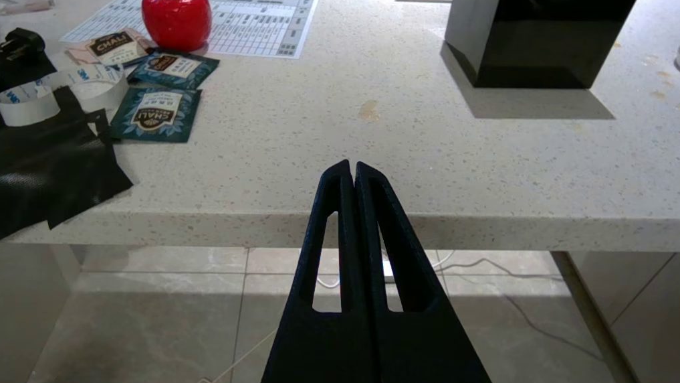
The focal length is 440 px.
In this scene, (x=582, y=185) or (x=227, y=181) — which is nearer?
(x=227, y=181)

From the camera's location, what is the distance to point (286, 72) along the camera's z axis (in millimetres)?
486

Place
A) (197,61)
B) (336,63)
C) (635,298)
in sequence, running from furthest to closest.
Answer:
1. (635,298)
2. (336,63)
3. (197,61)

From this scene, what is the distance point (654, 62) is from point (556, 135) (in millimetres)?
246

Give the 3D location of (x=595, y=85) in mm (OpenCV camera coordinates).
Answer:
(285, -118, 502)

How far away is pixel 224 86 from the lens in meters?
0.452

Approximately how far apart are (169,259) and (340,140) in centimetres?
123.1

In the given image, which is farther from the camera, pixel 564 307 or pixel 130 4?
pixel 564 307

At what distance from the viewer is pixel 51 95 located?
1.250 feet

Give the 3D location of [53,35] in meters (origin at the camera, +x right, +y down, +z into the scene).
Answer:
(-0.355, -0.194, 0.521)

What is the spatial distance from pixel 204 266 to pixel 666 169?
4.272ft

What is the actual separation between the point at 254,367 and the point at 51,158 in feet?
3.318

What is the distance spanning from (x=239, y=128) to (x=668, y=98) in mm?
454

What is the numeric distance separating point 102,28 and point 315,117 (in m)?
0.335

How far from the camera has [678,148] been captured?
1.365 ft

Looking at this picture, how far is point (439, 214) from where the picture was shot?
0.328m

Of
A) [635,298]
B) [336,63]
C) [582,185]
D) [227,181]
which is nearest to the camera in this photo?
[227,181]

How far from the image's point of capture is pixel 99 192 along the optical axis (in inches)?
12.24

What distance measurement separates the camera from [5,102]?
373 millimetres

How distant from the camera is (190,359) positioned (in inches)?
47.41

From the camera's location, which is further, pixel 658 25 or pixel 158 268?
pixel 158 268

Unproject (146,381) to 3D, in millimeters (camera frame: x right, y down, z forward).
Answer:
(-532, 523, 1158)

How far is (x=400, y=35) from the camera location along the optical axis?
1.923 ft
